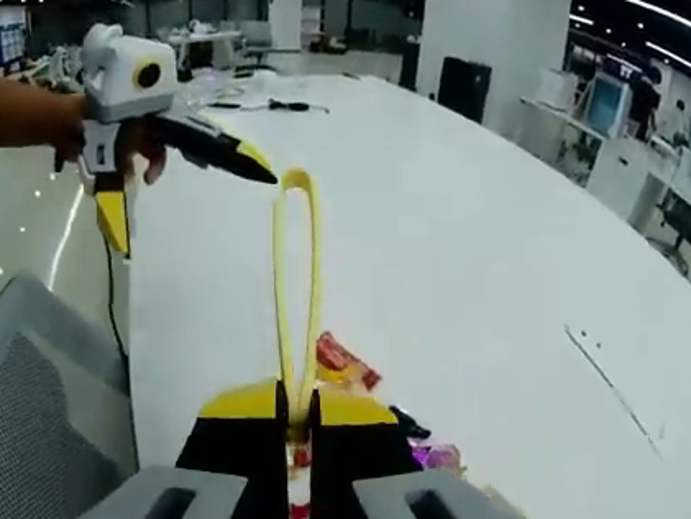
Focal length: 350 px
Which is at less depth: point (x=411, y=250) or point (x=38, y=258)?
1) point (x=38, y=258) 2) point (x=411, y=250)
2

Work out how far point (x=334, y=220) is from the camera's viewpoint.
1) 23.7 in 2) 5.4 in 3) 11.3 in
1

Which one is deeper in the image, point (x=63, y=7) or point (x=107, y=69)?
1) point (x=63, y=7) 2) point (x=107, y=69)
1

